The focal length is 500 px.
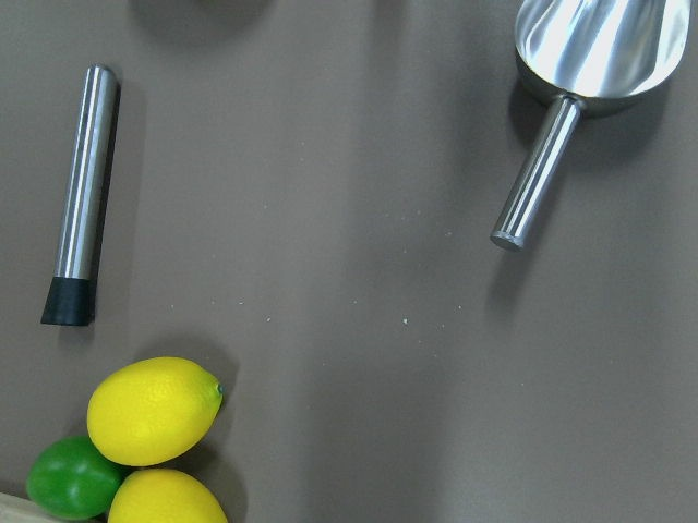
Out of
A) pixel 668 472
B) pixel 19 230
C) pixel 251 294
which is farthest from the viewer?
pixel 19 230

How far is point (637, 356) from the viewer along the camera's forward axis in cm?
30.8

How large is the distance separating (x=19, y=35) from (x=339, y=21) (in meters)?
0.293

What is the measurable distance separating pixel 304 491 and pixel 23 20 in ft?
1.520

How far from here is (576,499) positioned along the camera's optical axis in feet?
1.001

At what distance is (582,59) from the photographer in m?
0.302

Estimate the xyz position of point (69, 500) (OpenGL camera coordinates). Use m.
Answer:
(-0.182, -0.156, -0.324)

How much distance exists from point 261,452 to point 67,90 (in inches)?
13.24

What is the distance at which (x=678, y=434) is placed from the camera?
29.8cm

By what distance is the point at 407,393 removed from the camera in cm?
33.3

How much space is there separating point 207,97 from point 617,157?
0.979 ft

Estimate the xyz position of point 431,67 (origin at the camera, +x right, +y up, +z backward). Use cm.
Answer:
(5.8, 13.7, -35.9)

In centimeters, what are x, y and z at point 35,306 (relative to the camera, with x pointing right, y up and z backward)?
(-25.2, -3.8, -40.3)

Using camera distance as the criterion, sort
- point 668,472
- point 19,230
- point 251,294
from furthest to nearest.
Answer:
point 19,230
point 251,294
point 668,472

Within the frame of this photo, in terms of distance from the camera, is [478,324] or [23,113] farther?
[23,113]

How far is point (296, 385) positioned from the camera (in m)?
0.350

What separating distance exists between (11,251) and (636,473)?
48.4 cm

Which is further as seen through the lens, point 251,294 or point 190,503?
point 251,294

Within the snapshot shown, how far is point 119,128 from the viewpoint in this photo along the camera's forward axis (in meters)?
0.408

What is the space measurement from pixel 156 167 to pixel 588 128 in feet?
1.034

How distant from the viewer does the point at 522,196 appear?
280 millimetres

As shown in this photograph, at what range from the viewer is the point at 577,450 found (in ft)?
1.011

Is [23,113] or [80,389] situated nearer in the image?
[80,389]
